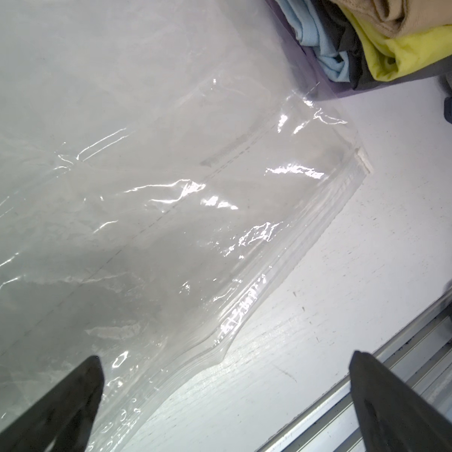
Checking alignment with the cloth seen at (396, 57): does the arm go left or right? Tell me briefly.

The cloth seen at (396, 57) lies to the gripper's right.

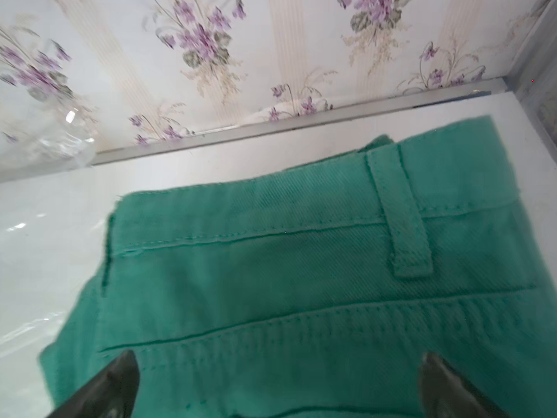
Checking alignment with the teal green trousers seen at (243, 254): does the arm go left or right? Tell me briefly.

The teal green trousers seen at (243, 254) lies to the gripper's left.

